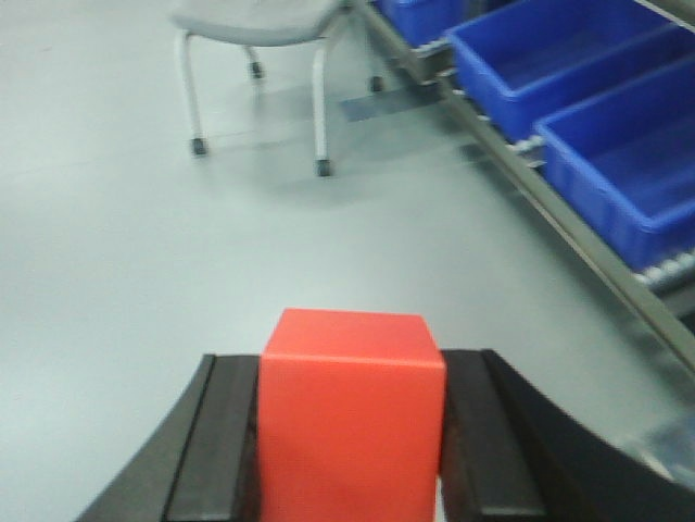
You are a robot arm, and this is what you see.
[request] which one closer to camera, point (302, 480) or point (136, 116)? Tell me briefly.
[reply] Point (302, 480), it seems.
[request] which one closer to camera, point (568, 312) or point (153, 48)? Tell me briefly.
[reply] Point (568, 312), it seems.
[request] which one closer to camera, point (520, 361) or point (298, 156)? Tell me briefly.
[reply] Point (520, 361), it seems.
